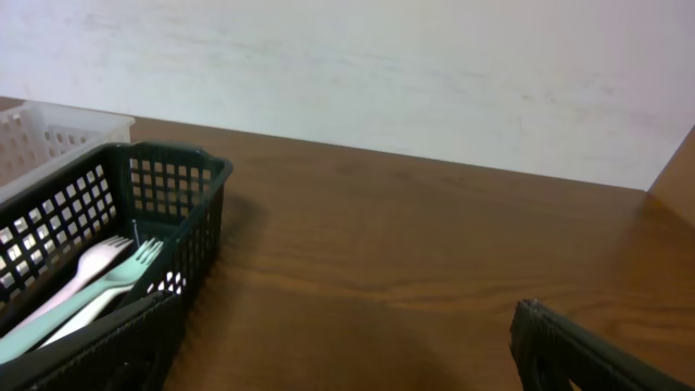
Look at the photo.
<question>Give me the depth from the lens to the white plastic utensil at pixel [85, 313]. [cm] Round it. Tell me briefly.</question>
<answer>The depth is 26 cm.</answer>
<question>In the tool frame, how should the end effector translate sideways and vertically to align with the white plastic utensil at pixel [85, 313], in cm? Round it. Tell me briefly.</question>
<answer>It's 19 cm left and 12 cm down.</answer>
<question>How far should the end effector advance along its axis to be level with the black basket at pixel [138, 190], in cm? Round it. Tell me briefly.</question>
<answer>Something like 25 cm.</answer>
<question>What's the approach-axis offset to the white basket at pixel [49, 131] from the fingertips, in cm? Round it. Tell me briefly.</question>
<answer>About 30 cm, forward only.</answer>
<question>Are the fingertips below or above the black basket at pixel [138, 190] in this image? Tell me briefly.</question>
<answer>In the image, the fingertips are below the black basket at pixel [138, 190].</answer>
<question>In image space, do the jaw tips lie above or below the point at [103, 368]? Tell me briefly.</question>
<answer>The jaw tips appear above the point at [103, 368] in the shot.</answer>
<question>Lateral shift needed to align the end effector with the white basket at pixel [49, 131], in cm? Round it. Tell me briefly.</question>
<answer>Just about 32 cm left.</answer>
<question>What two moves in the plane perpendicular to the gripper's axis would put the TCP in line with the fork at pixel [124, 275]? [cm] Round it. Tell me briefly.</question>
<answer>Shift 19 cm left and 11 cm down.</answer>
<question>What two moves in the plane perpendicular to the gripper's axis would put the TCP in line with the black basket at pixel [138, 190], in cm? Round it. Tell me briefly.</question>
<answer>Shift 21 cm left and 7 cm down.</answer>
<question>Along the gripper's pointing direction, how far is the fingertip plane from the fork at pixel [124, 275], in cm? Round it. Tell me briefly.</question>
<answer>Approx. 17 cm.</answer>
